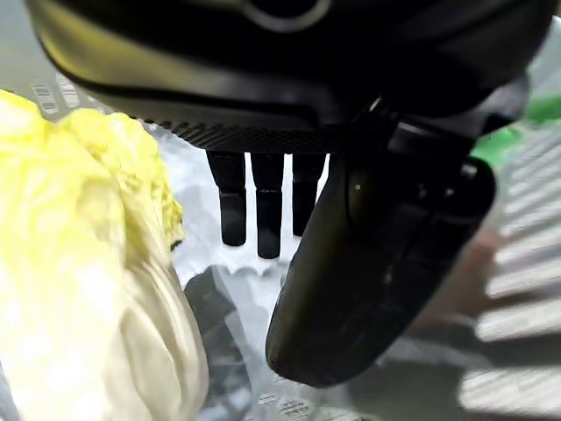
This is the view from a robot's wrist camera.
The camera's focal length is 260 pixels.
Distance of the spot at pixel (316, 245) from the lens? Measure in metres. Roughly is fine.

approx. 0.06 metres

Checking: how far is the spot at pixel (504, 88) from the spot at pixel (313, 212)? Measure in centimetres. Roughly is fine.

approx. 4 centimetres

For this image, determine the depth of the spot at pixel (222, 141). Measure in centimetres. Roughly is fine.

approx. 8 centimetres

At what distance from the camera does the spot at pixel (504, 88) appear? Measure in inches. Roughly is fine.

approx. 2 inches

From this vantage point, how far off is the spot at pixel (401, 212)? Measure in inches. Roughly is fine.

approx. 2 inches

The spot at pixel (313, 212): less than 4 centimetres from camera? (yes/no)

no

